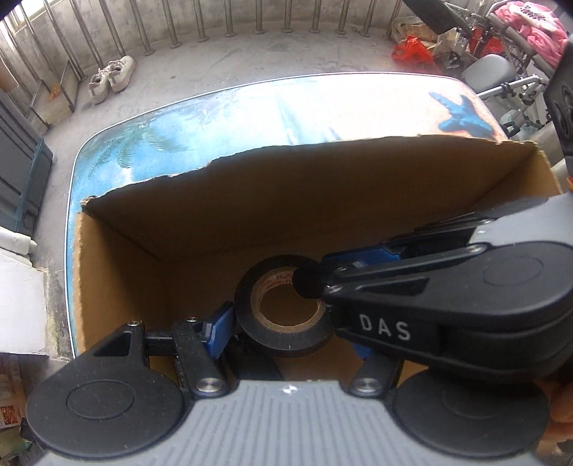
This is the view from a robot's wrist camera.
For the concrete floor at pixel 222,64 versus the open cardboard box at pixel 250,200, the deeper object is the concrete floor.
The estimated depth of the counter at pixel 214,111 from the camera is 26.4 cm.
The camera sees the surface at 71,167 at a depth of 78.3 cm.
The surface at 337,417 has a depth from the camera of 4.9 cm.
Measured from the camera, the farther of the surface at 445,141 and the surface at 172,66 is the surface at 172,66.
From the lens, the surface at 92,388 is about 4.8 cm away.
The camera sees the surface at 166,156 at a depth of 24.3 cm.
